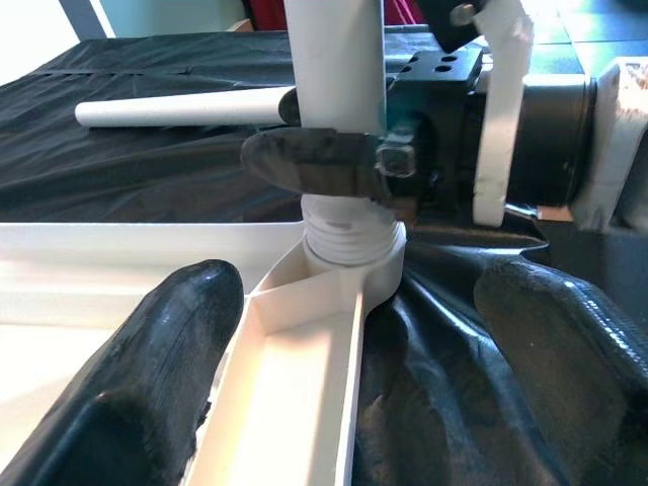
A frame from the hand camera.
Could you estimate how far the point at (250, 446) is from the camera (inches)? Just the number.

6.9

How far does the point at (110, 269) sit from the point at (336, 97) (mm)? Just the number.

202

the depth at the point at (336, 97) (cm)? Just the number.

16.8

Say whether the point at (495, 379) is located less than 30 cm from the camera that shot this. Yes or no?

Yes.

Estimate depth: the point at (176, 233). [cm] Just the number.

25.9

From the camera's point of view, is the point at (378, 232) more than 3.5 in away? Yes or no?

Yes.

